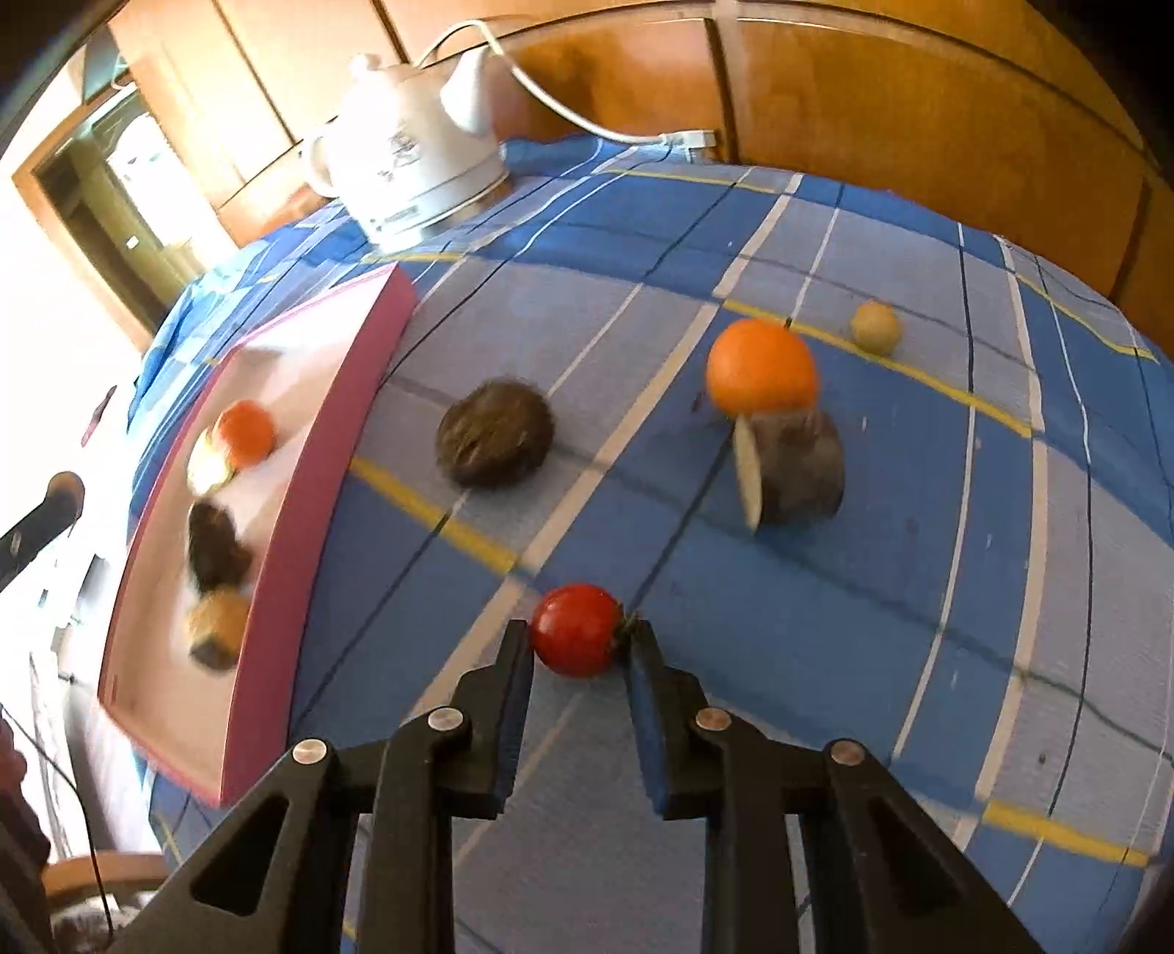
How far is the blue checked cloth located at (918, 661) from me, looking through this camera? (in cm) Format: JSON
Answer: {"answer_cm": 10.4}
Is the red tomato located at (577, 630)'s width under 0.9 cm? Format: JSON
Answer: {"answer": false}
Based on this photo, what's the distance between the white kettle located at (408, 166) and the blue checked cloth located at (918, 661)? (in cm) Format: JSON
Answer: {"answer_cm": 42.7}
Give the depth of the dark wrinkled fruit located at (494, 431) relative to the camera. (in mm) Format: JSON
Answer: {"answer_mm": 153}
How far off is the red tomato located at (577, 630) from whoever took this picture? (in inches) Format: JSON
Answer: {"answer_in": 4.3}
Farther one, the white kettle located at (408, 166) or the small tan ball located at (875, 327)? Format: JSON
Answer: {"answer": "white kettle"}
